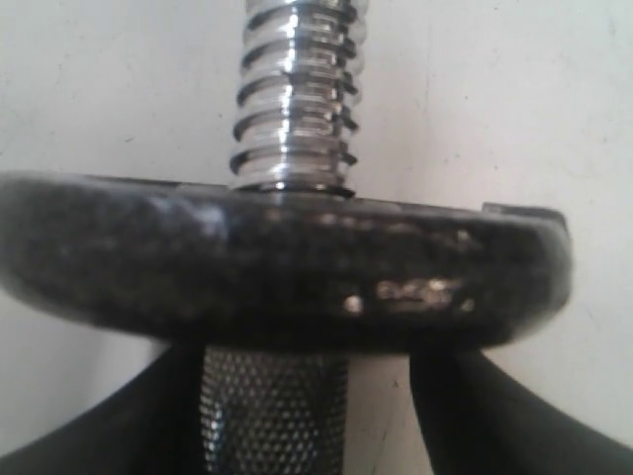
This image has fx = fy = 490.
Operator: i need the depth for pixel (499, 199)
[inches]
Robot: 6.0
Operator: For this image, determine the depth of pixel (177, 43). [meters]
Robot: 0.139
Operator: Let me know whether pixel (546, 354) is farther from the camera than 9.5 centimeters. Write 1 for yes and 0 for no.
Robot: 1
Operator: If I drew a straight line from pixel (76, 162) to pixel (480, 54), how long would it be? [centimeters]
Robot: 12.7
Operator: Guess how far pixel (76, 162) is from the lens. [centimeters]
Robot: 13.1
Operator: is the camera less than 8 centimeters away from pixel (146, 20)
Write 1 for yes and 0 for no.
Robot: 0
